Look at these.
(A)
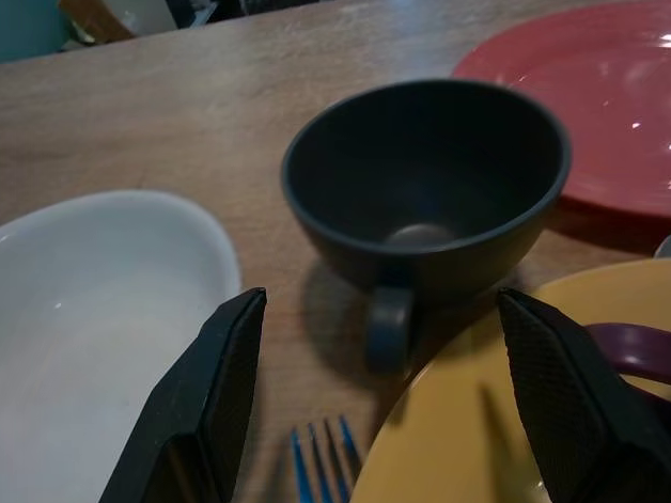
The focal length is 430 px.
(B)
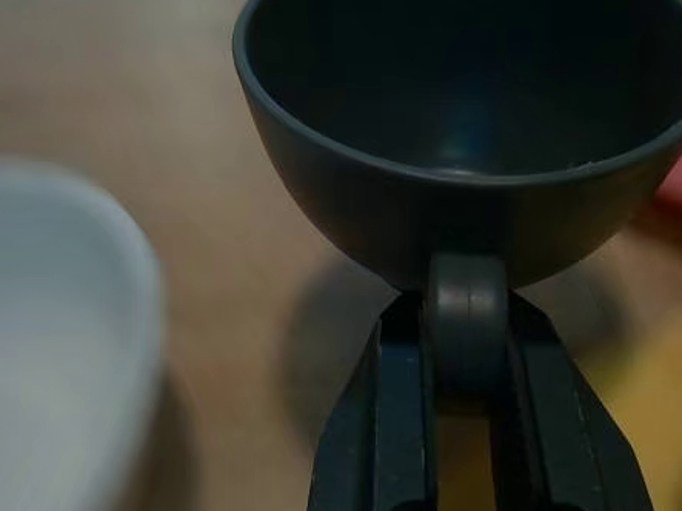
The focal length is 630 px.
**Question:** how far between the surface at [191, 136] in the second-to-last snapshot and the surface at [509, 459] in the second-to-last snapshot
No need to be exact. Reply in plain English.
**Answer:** Straight-line distance, the surface at [191, 136] in the second-to-last snapshot to the surface at [509, 459] in the second-to-last snapshot: 0.27 meters.

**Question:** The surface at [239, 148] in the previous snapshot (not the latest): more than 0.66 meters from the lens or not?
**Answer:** No.

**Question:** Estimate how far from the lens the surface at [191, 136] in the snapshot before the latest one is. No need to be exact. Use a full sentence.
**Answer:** Measured from the camera, the surface at [191, 136] in the snapshot before the latest one is 0.30 meters away.

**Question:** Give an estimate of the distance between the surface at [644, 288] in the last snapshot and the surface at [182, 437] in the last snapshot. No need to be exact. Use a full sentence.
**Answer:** The distance of the surface at [644, 288] in the last snapshot from the surface at [182, 437] in the last snapshot is about 0.12 meters.

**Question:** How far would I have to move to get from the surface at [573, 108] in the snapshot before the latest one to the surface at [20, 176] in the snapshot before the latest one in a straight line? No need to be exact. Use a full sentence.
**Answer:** The real-world distance between the surface at [573, 108] in the snapshot before the latest one and the surface at [20, 176] in the snapshot before the latest one is approximately 0.36 meters.

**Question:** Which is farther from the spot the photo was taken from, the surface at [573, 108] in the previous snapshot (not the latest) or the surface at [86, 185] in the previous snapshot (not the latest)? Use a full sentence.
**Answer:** Comparing the surface at [86, 185] in the previous snapshot (not the latest) and the surface at [573, 108] in the previous snapshot (not the latest), the more distant object is the surface at [86, 185] in the previous snapshot (not the latest).

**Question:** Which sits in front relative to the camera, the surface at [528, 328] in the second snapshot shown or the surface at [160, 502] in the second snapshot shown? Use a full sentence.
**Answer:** Weighing the surface at [528, 328] in the second snapshot shown against the surface at [160, 502] in the second snapshot shown for camera distance, the nearer is the surface at [528, 328] in the second snapshot shown.

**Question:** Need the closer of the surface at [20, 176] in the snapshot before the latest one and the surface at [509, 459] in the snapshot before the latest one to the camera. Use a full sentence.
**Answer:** Of the surface at [20, 176] in the snapshot before the latest one and the surface at [509, 459] in the snapshot before the latest one, the one in front from the camera's view is the surface at [509, 459] in the snapshot before the latest one.

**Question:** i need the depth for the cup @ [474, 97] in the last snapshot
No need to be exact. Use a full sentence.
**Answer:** The estimated depth of the cup @ [474, 97] in the last snapshot from the camera is 0.16 meters.

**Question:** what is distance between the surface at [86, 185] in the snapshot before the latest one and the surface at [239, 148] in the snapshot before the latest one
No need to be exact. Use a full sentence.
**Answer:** Measured point to point, the surface at [86, 185] in the snapshot before the latest one and the surface at [239, 148] in the snapshot before the latest one are 0.10 meters apart.

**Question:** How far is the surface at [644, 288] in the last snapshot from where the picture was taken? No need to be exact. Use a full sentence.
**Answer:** From the lens, the surface at [644, 288] in the last snapshot is about 0.16 meters away.

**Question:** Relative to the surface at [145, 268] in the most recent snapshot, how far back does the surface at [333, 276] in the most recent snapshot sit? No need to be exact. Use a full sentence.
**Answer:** The surface at [333, 276] in the most recent snapshot is more remote from the camera than the surface at [145, 268] in the most recent snapshot by 0.04 meters.

